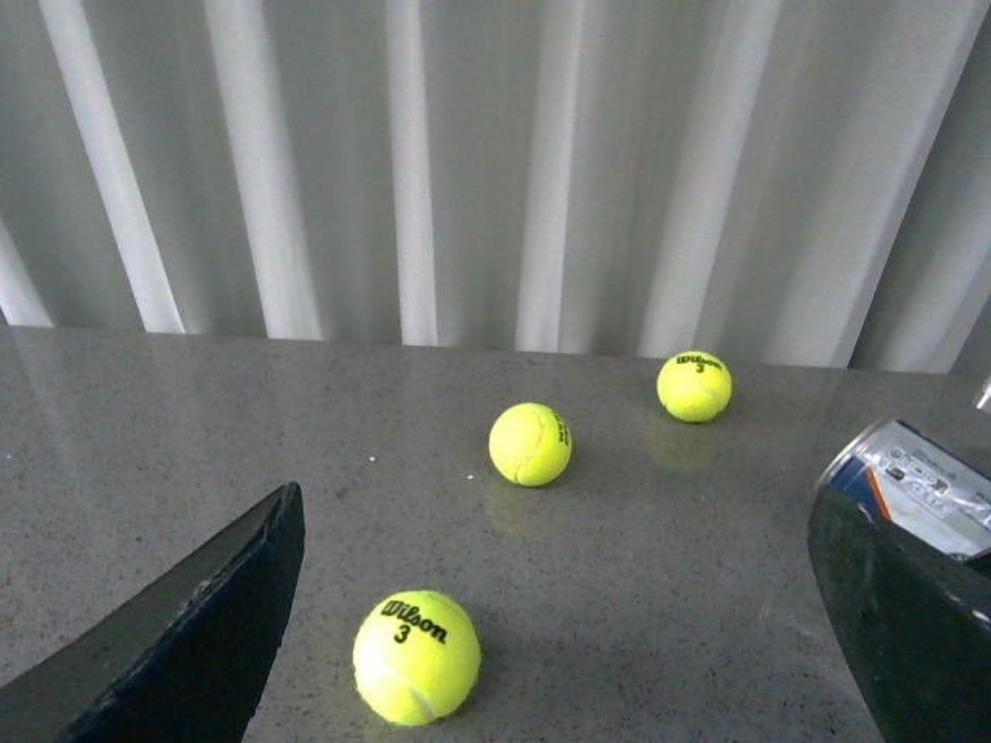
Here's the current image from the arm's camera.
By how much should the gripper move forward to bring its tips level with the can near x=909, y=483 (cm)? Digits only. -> 19.4
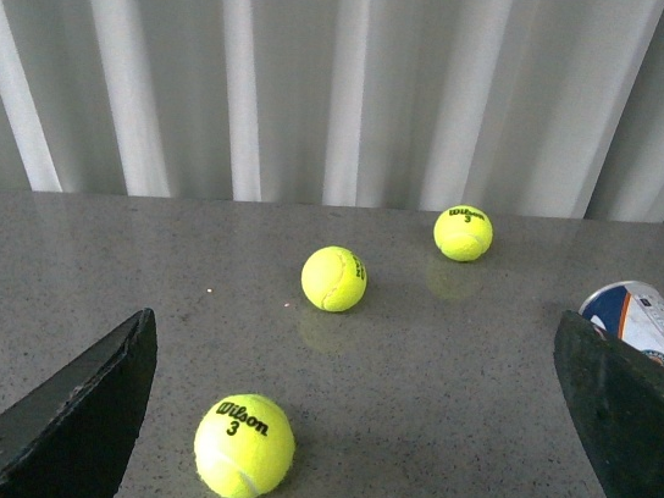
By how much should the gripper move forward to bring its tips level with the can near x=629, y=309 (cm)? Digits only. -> 19.9
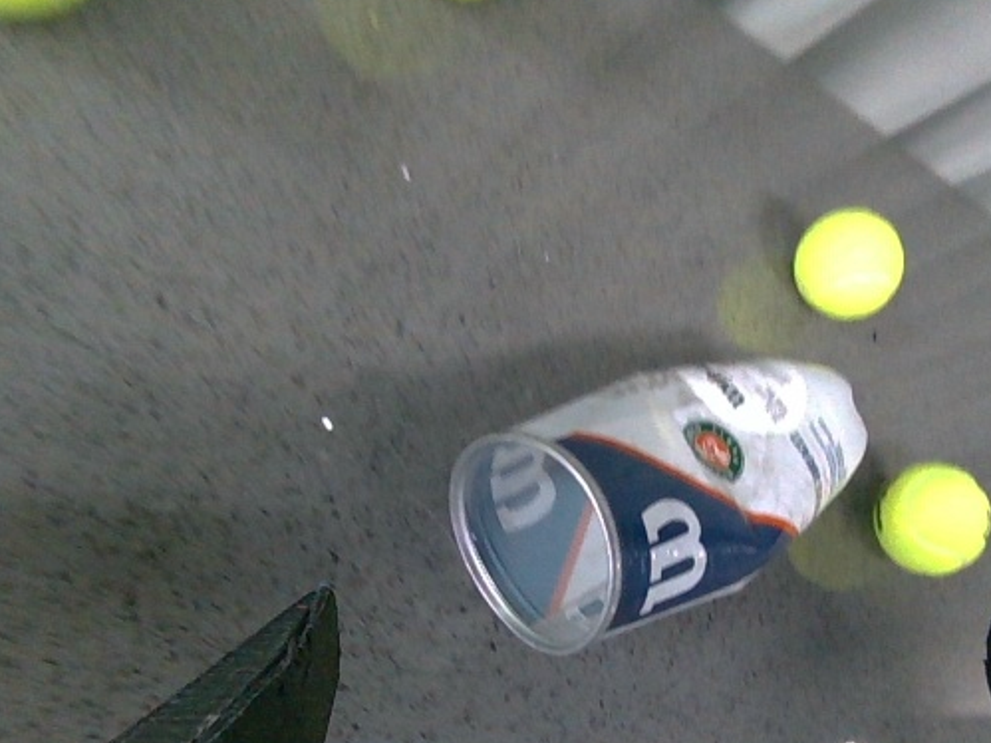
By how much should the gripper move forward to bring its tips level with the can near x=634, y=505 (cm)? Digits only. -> 13.0
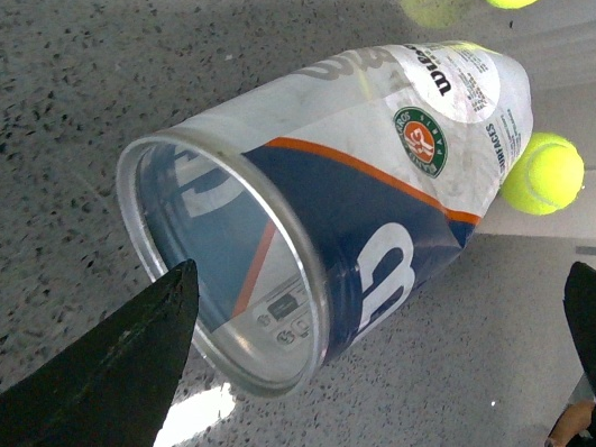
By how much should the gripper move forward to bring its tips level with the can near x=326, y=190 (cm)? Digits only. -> 1.9
